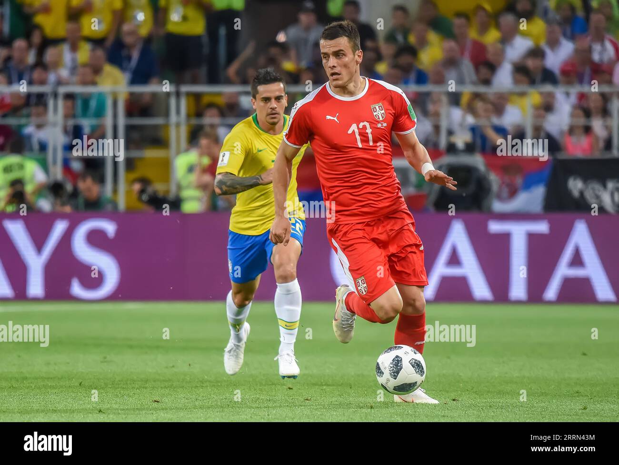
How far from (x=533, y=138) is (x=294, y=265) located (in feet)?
28.6

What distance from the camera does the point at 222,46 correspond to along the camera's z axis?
727 inches

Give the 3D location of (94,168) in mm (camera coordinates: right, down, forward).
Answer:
(-3518, -1050, 17453)

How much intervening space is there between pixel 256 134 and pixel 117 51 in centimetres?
997

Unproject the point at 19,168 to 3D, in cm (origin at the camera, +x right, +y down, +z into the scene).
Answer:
(-455, -100, 1669)

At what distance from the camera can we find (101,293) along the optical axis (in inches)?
619

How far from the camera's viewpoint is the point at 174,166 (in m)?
16.8

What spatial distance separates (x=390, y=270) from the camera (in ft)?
26.0

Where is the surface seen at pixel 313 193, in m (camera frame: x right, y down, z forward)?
(0.05, -0.59, 16.05)

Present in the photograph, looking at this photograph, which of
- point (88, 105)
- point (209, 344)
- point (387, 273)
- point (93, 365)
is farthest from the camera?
point (88, 105)

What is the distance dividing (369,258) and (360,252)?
88 mm

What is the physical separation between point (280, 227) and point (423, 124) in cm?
927

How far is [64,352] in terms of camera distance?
11.0m

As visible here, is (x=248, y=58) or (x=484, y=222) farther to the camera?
(x=248, y=58)

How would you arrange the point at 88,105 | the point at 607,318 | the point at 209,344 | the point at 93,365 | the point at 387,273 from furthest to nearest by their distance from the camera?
the point at 88,105, the point at 607,318, the point at 209,344, the point at 93,365, the point at 387,273

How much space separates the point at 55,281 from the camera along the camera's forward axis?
51.1 feet

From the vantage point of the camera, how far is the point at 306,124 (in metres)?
7.88

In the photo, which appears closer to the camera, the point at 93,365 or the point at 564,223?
the point at 93,365

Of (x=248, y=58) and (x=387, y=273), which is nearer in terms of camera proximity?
(x=387, y=273)

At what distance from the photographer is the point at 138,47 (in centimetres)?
1867

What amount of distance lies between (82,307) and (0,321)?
6.68 ft

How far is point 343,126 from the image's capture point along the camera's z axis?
7816 millimetres

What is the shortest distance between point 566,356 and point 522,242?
4.82 metres
